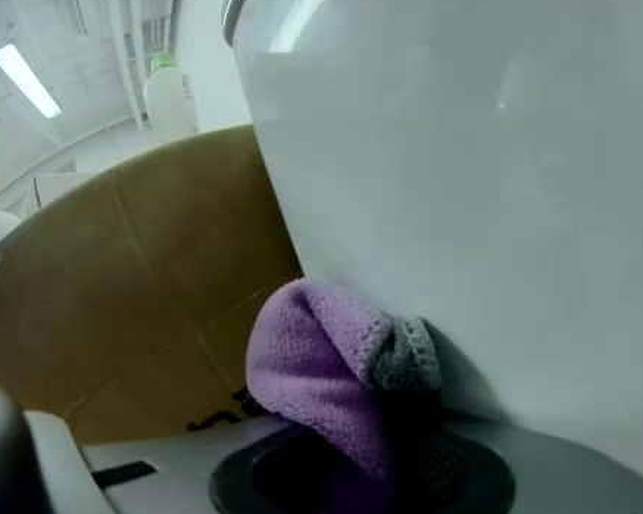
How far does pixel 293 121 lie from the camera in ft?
0.32

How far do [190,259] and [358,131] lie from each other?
0.14 metres

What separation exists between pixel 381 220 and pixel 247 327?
14.8 centimetres

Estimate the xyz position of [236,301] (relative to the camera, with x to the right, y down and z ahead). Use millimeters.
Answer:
(-68, 33, 172)

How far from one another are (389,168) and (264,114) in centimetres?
9.2

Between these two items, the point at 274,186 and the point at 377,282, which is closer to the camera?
the point at 377,282

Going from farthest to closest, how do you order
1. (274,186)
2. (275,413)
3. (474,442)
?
(274,186), (275,413), (474,442)

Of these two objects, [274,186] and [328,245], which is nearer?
[328,245]

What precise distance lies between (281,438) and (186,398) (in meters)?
0.14

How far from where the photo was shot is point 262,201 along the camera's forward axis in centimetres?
17.6

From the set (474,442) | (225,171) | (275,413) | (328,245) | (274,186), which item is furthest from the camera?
(225,171)

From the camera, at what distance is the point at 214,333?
164mm

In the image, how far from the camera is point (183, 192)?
0.15 meters

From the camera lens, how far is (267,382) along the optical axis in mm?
86

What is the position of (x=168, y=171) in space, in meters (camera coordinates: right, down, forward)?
(-0.107, -0.061, 0.144)

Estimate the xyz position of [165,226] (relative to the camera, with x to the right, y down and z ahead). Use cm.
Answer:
(-10.9, -2.4, 14.7)

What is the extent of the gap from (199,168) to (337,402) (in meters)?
0.17

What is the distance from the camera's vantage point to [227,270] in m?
0.17

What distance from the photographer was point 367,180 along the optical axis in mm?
74

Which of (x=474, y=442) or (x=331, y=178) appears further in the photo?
(x=331, y=178)

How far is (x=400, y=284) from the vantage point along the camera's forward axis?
77mm

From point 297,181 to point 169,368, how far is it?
16.4 centimetres

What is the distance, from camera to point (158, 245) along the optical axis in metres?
0.14
